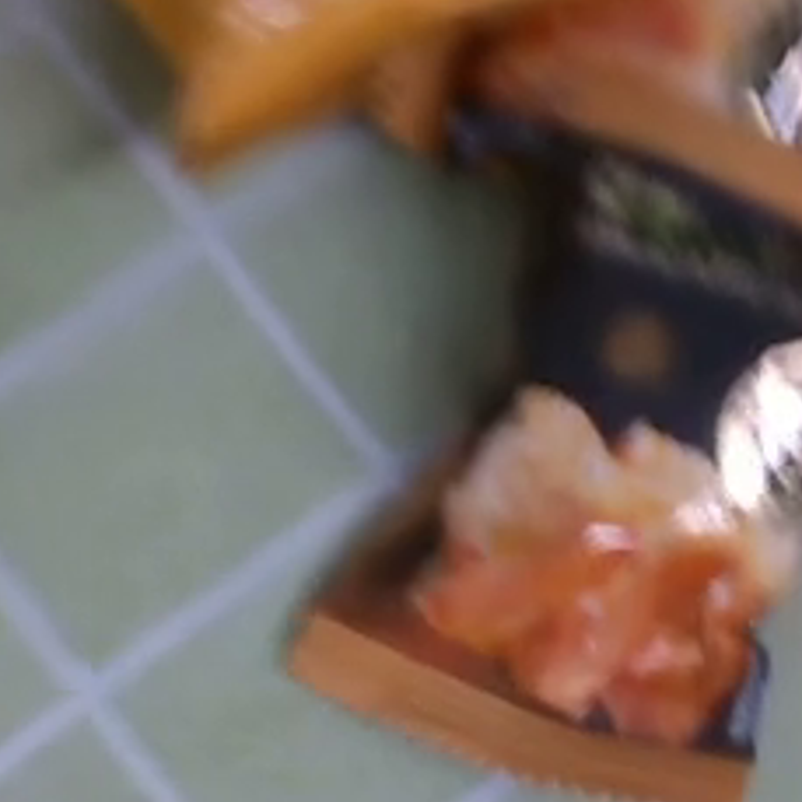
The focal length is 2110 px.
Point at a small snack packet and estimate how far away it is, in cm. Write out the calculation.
Position in the image: (548, 614)
Endpoints: (500, 765), (749, 205)
Apparent span = √((749 - 500)² + (765 - 205)²) = 613 px
Physical span ≈ 7.6 cm
Distance = focal length × physical span / apparent span = 2110 × 7.6 / 613 = 26.2 cm
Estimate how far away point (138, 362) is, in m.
0.281
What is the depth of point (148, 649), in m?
0.272
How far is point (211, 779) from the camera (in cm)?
26.9
